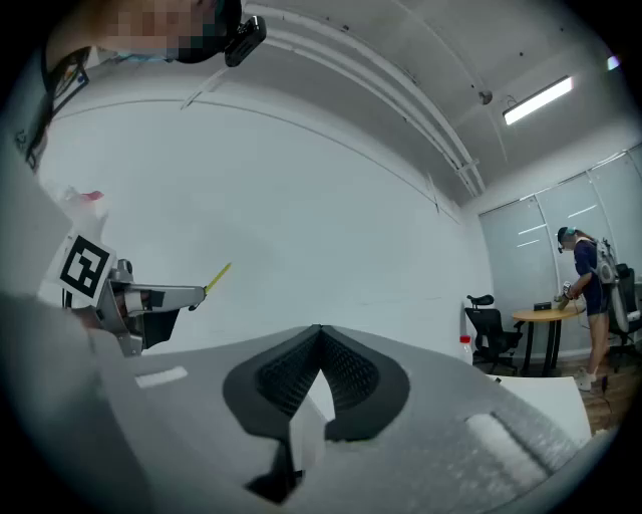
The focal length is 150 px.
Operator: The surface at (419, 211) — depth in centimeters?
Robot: Somewhere near 124.4 cm.
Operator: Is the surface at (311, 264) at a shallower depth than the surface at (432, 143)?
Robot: Yes
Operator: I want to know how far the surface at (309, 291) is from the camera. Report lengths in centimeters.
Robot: Roughly 63.7 cm.
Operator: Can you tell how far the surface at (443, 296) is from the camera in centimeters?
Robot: Estimated at 115.0 cm.
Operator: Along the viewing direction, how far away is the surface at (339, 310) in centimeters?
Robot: Depth: 67.8 cm.
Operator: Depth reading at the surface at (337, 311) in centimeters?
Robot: Depth: 67.2 cm.
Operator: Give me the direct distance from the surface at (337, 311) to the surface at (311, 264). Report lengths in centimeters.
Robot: I get 24.9 cm.
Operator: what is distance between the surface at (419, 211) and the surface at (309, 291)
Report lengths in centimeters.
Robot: About 127.2 cm, straight-line.
